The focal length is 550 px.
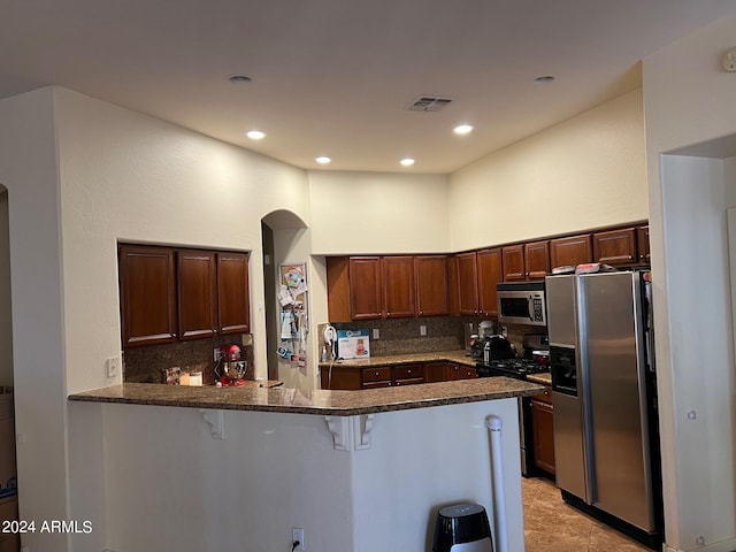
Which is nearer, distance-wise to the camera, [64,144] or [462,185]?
[64,144]

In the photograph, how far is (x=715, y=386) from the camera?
322 centimetres

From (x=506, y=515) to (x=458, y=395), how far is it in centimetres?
80

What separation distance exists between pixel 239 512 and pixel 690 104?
10.9ft

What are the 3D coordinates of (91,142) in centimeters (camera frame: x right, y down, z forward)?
(-174, -84, 345)

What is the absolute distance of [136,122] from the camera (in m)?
3.77

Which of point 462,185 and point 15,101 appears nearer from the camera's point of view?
point 15,101

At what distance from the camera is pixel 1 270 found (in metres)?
3.99

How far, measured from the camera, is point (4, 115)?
344 centimetres

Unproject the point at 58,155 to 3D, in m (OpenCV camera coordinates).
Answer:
(-1.83, -0.71, 3.23)

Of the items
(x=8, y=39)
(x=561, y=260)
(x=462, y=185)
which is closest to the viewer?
(x=8, y=39)

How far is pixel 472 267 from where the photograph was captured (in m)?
5.88

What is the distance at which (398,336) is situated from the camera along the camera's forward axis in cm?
643

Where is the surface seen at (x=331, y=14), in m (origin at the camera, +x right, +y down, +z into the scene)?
(-0.17, -1.22, 2.55)

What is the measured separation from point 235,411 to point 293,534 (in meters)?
0.71

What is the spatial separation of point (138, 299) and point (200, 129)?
1.39 metres

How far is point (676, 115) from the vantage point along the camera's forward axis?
9.99 feet

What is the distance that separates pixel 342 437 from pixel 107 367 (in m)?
1.72

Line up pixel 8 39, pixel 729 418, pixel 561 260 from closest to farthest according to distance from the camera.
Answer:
1. pixel 8 39
2. pixel 729 418
3. pixel 561 260

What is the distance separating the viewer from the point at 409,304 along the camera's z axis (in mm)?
6148

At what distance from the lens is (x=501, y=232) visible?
5324 millimetres

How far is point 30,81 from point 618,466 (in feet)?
14.1

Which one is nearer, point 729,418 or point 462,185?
point 729,418
